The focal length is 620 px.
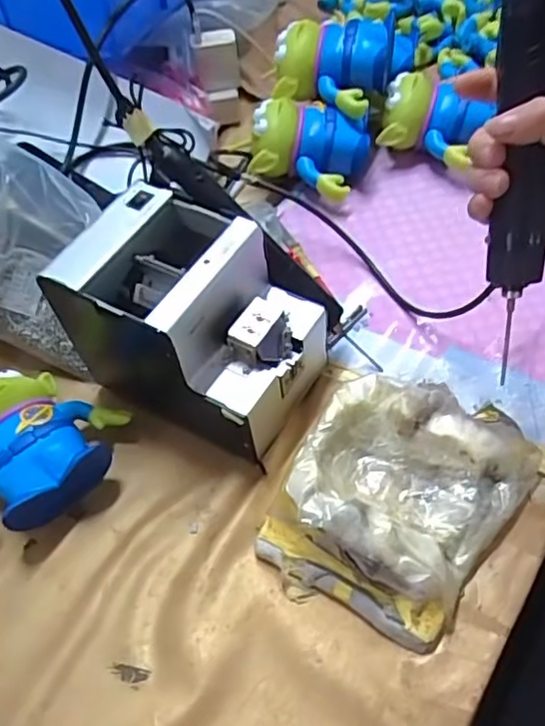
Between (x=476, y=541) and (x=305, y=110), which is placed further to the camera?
(x=305, y=110)

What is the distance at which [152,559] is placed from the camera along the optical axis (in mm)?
482

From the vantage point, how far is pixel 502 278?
1.261ft

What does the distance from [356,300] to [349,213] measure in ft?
0.39

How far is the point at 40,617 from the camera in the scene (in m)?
0.46

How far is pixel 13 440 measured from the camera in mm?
497

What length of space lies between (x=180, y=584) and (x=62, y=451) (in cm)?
14.5

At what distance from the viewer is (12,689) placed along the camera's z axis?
42.5cm

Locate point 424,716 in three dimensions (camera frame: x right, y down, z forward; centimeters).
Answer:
(10.4, 24.1, 39.1)

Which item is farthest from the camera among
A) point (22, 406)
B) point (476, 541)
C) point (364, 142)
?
point (364, 142)

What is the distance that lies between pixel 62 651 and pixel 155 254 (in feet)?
1.03

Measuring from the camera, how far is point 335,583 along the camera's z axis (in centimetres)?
44.3

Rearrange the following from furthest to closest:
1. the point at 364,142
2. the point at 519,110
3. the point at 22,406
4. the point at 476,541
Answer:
the point at 364,142
the point at 22,406
the point at 476,541
the point at 519,110

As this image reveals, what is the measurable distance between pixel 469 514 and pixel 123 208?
36.5 centimetres

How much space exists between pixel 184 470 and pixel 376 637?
214 millimetres

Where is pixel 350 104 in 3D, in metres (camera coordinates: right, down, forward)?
(0.088, -0.282, 0.729)

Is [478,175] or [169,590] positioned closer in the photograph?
[478,175]

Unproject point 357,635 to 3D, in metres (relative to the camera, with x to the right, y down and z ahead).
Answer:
(0.062, 0.198, 0.427)

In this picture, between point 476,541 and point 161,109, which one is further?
point 161,109

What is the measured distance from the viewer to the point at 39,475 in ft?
1.60

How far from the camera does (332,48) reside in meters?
0.72

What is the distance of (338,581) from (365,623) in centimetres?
3.6

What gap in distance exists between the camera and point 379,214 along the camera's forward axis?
723 millimetres
